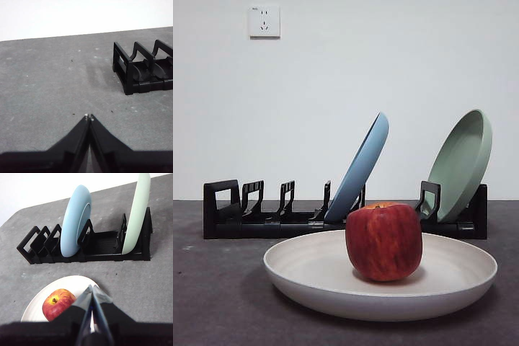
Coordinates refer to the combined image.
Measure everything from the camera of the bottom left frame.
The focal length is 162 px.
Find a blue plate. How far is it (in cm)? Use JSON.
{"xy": [75, 219], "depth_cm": 36.8}
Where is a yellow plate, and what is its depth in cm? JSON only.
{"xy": [38, 301], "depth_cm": 40.7}
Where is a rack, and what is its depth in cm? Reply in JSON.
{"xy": [93, 246], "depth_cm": 50.6}
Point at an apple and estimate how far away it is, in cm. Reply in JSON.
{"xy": [57, 303], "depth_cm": 31.4}
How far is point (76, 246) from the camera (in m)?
0.436
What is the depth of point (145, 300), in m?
0.329
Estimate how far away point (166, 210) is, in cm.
50.9
